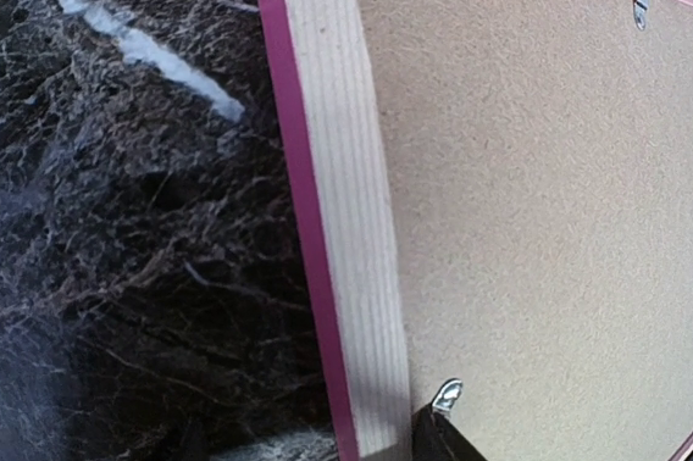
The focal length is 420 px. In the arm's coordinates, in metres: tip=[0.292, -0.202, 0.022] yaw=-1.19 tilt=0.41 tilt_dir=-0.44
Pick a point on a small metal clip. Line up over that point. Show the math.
Small metal clip: pixel (643, 22)
Going straight down, the gripper lands at: (299, 416)
Offset right in the image ≈ 0.138 m
Offset up in the image ≈ 0.121 m
Image right, in the arm's axes = (cos(yaw), sin(yaw)) = (cos(-1.19), sin(-1.19)) = (0.372, -0.928)
Image up, in the arm's axes = (-sin(yaw), cos(yaw)) = (0.928, 0.372)
Move = offset right * image right + offset up * image up = 0.138 * (0.372, -0.928) + 0.121 * (0.928, 0.372) = (0.164, -0.083) m
Target = tip + move = (0.292, -0.202) + (0.164, -0.083) = (0.456, -0.285) m
Length of the move = sqrt(0.164^2 + (-0.083)^2) = 0.184 m
Lined up before moving (within 0.02 m)? 0.184 >= 0.02, so no
